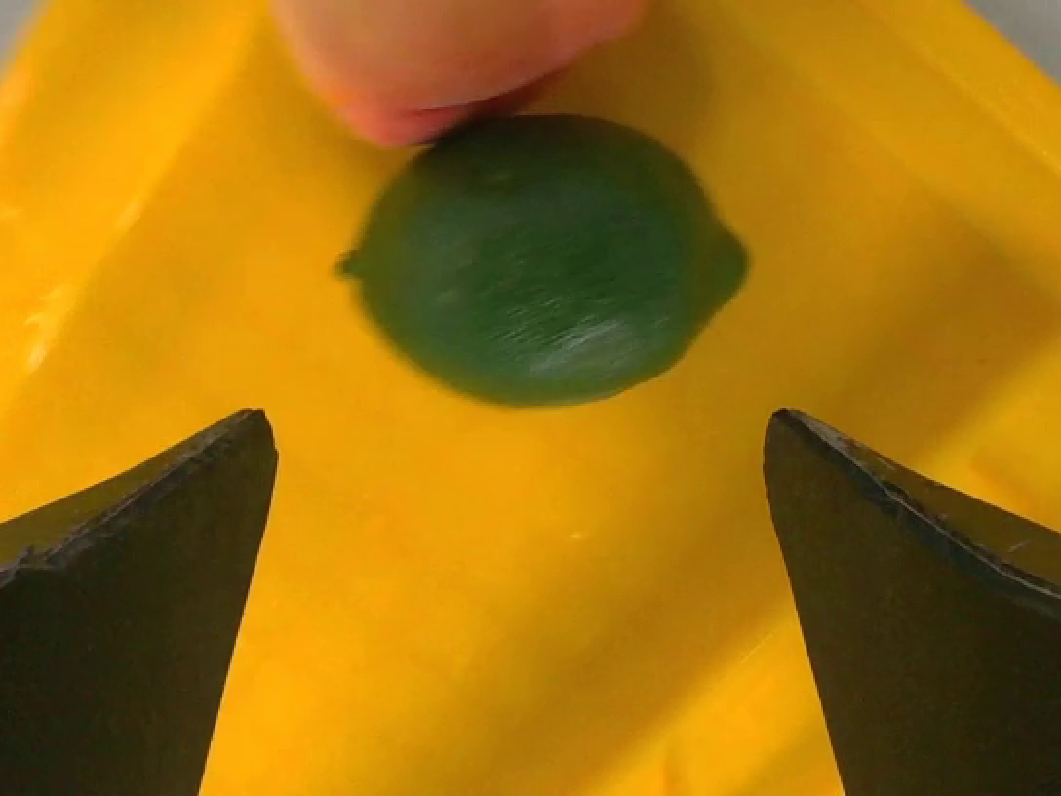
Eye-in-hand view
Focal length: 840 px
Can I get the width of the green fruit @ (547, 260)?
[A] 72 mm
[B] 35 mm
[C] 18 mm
[A]

